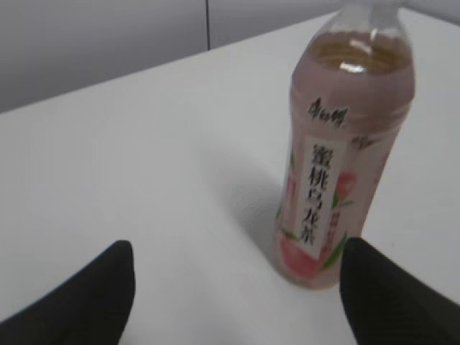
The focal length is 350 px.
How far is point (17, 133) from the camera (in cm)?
41.2
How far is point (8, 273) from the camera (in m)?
0.271
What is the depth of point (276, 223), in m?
0.259
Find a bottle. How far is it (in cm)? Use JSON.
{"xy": [338, 157], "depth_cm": 18.7}
